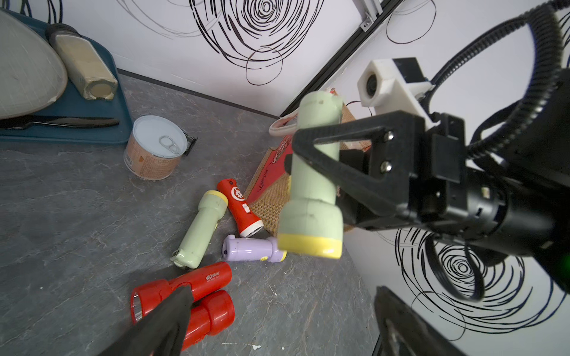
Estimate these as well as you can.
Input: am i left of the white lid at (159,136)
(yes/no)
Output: No
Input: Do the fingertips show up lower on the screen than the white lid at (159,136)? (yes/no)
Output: Yes
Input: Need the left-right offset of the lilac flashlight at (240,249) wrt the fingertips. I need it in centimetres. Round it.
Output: Left by 7 centimetres
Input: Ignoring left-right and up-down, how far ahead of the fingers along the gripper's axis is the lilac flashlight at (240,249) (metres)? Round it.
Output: Around 0.19 metres
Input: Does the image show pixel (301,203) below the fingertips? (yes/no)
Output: No
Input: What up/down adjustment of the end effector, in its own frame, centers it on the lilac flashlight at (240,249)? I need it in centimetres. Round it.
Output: Down by 16 centimetres
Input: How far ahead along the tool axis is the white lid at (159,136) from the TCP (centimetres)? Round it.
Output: Around 24 centimetres
